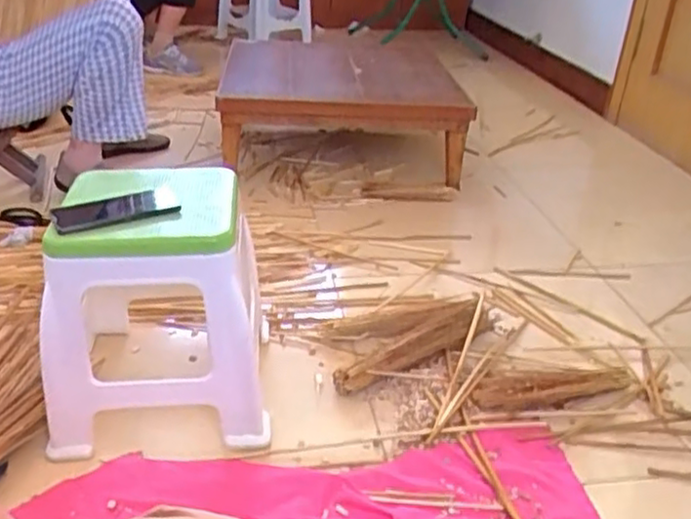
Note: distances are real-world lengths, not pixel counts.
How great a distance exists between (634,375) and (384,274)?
1.820 feet

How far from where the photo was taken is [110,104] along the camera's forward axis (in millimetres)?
1572

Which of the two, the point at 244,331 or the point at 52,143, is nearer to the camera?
the point at 244,331

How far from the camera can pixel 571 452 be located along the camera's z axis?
3.444ft

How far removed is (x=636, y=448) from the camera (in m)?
1.064

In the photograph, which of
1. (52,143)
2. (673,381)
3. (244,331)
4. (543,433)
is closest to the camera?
(244,331)

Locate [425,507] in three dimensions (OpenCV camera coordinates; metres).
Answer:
(0.108, 0.338, 0.940)

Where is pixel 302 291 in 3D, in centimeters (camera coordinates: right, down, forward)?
(-9.0, 6.6, 142.7)

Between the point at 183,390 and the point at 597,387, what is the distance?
67.7 centimetres

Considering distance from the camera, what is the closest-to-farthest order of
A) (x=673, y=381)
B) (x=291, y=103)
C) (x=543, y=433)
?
(x=543, y=433) < (x=673, y=381) < (x=291, y=103)

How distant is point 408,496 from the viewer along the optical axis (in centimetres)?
95.4

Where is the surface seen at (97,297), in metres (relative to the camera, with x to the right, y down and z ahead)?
(-0.445, 0.067, 1.238)

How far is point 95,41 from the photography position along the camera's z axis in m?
1.476

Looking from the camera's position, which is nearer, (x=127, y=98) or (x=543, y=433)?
(x=543, y=433)

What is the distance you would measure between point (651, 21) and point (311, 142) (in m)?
1.394

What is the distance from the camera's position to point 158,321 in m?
1.287

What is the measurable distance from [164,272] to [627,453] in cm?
74.0

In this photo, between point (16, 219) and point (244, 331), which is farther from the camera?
point (16, 219)

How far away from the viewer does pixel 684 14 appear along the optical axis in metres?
2.530

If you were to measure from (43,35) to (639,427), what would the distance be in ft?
4.571

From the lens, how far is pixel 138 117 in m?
1.612

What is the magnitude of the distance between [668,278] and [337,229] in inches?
29.76

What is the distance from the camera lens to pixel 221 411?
100.9cm
